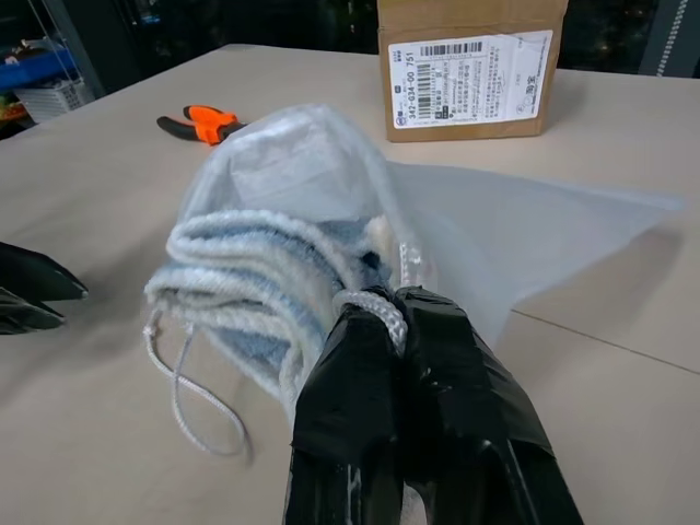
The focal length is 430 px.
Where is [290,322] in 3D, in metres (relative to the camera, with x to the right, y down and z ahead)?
(-0.015, 0.017, 0.118)

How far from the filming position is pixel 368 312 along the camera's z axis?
0.249ft

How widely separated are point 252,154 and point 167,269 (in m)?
0.051

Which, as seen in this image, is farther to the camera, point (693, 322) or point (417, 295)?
point (693, 322)

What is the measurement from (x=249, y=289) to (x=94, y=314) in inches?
7.51

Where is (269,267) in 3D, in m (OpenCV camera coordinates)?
(-0.022, 0.002, 0.126)

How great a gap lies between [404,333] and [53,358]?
251 mm

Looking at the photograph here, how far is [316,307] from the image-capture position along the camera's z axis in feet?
0.386

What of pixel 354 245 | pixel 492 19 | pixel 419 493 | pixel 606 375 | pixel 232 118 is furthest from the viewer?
pixel 232 118

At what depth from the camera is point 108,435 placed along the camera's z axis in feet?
0.661

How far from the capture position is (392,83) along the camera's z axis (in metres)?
0.356

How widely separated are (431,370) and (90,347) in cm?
24.6

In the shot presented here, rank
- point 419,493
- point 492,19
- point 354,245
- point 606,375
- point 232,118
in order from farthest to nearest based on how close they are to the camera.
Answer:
point 232,118 → point 492,19 → point 606,375 → point 354,245 → point 419,493

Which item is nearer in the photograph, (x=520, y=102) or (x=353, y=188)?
(x=353, y=188)

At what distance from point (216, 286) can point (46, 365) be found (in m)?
0.176

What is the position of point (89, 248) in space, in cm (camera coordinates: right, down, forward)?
(-19.4, -0.9, 32.3)

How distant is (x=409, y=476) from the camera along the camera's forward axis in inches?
2.49

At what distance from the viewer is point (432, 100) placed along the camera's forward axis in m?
0.357

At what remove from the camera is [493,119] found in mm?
360

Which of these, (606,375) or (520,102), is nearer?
(606,375)

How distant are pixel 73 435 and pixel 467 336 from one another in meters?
0.215

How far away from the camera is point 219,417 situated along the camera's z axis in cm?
20.2

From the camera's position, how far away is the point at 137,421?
206 mm
